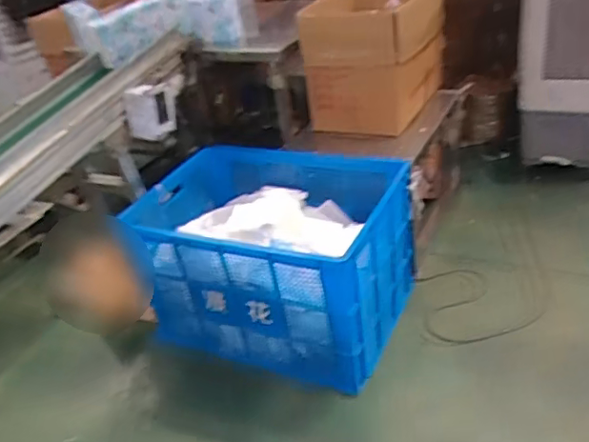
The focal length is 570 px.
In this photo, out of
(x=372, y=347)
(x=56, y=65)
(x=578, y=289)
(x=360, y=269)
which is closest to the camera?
(x=360, y=269)

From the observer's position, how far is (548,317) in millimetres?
1945

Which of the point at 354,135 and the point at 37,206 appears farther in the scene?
the point at 37,206

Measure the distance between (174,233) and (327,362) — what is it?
0.592 metres

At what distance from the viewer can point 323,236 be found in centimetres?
190.7

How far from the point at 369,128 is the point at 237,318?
1.094m

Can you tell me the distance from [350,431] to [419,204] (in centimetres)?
85.6

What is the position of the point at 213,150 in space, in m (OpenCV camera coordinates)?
(-0.292, -0.254, 2.058)

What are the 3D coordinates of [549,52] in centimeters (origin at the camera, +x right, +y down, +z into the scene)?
(112.6, -74.3, 251.0)

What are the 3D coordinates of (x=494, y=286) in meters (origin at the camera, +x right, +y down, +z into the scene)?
(0.733, 0.240, 2.086)

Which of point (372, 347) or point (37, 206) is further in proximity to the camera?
point (37, 206)

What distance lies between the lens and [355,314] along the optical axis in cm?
156.8

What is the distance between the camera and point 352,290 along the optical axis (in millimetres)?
1532

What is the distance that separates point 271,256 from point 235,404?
20.04 inches

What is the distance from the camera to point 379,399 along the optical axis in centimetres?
166.9

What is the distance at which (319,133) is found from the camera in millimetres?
2228

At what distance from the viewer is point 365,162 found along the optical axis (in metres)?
1.911

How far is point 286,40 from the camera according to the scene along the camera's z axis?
2.029m

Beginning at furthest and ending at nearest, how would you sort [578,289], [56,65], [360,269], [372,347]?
1. [56,65]
2. [578,289]
3. [372,347]
4. [360,269]

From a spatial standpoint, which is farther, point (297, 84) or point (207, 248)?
point (297, 84)

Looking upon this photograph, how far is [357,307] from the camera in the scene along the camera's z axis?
1.548m

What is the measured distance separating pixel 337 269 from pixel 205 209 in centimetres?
86.6

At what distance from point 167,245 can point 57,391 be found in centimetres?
59.5
